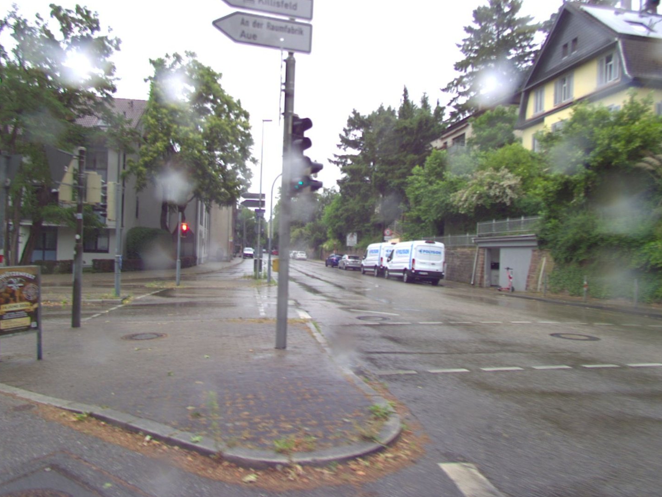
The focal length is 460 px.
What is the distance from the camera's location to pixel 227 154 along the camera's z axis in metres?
31.4

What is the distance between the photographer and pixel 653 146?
20.0 meters

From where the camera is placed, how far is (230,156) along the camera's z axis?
101 feet

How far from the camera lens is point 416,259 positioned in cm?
2689

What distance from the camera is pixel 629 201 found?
837 inches

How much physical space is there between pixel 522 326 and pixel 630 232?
10132 millimetres

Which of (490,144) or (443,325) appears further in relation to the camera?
(490,144)

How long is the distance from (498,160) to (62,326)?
2901cm

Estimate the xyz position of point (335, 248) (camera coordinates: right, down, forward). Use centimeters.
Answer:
(61, 0, 6735)

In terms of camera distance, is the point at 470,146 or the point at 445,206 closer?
the point at 445,206

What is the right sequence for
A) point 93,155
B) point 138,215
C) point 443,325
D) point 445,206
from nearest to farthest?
1. point 443,325
2. point 93,155
3. point 445,206
4. point 138,215

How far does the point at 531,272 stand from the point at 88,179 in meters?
20.6

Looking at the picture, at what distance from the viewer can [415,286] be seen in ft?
87.1

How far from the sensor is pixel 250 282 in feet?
86.2

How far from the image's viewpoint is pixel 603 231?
60.3 feet

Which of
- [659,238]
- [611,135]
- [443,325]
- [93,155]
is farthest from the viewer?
[93,155]

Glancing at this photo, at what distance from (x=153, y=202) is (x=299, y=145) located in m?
32.6

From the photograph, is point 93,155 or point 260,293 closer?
point 260,293

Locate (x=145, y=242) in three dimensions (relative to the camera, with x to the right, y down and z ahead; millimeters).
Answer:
(-12272, -421, 29627)

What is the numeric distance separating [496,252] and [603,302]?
9.30m

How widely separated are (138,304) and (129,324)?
381 cm

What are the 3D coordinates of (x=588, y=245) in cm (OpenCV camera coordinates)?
(1022, -11, 1922)

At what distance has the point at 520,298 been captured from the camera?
2054 cm
